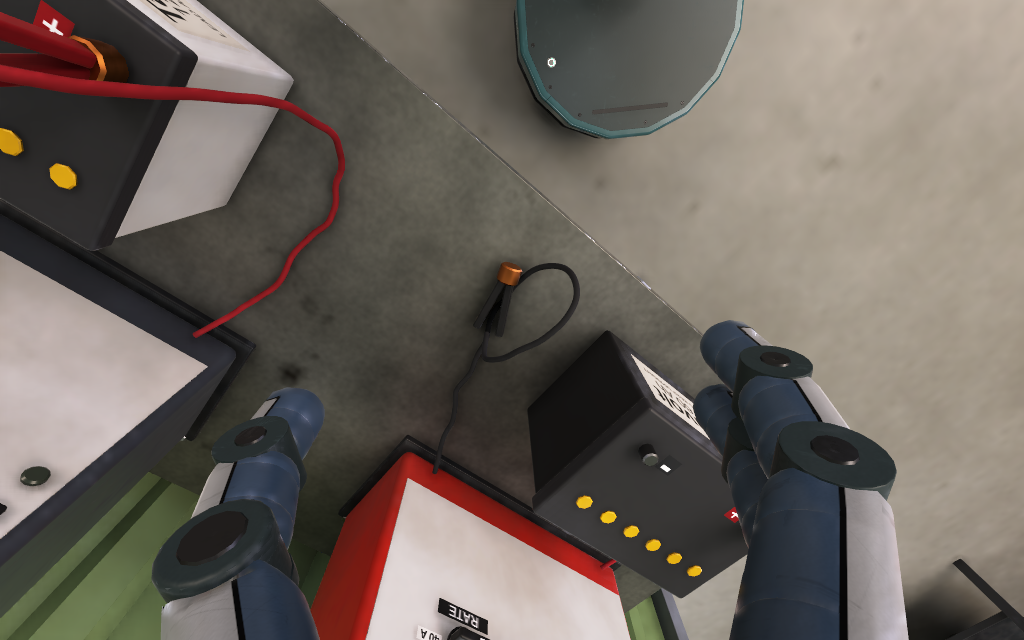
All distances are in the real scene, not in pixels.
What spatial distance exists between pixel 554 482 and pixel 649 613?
4.133 feet

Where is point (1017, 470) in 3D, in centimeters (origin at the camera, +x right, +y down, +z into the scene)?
(228.3, 68.0, 193.9)

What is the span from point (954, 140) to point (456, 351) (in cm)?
175.7

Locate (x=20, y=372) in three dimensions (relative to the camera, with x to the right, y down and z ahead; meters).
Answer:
(-0.434, 0.046, 0.380)

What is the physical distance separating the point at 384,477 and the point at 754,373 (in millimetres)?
643

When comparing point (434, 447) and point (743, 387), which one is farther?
point (434, 447)

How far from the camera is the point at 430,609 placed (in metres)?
0.471

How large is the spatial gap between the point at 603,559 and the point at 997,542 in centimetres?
273.2

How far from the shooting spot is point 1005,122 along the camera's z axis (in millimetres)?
1330

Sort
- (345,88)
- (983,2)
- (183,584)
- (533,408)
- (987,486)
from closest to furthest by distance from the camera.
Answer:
1. (183,584)
2. (345,88)
3. (533,408)
4. (983,2)
5. (987,486)

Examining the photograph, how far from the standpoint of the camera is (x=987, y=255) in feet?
4.952

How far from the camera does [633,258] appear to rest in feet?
4.852

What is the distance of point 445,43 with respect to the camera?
47.43 inches

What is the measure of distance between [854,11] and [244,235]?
5.369 feet

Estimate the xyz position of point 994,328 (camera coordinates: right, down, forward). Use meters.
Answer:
(1.833, 0.032, 1.632)

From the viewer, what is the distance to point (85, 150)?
1.000 ft

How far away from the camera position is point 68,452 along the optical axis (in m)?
0.360

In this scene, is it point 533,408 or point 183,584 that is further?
point 533,408

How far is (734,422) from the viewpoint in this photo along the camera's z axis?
4.05 inches

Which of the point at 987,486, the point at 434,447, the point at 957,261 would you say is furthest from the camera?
the point at 987,486

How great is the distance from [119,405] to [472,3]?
4.061ft

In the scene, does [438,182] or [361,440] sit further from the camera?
[361,440]

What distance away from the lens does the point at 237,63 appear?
13.97 inches
